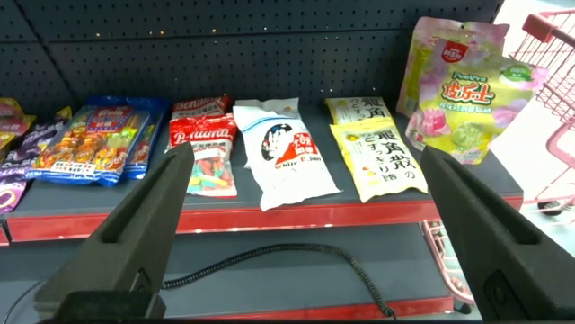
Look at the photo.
Q1. Looking at this photo, what's the depth of the white candy bag @ (287, 153), in cm? Digits only.
A1. 48.1

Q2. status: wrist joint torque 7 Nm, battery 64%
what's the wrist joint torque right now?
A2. Wrist joint torque is 7 Nm.

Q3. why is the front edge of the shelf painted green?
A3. It isn't green, the shelf's front edge is red.

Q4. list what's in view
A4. snack bags, shelf, pegboard back panel, gripper fingers, cable, shopping cart

Q5. Where along the depth axis is pixel (32, 37), counting from the camera, in cm? Digits only.
A5. 52.4

Q6. By what amount is pixel (258, 64) deeper than pixel (267, 228), in cm? Digits only.
A6. 11.7

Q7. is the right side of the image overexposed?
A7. Yes, the background at the upper right is very bright and washed out.

Q8. For this photo, is the green-pink pouch @ (458, 85) or pixel (344, 301) closer to the camera?
A8. green-pink pouch @ (458, 85)

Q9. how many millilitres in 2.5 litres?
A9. 2500 ml

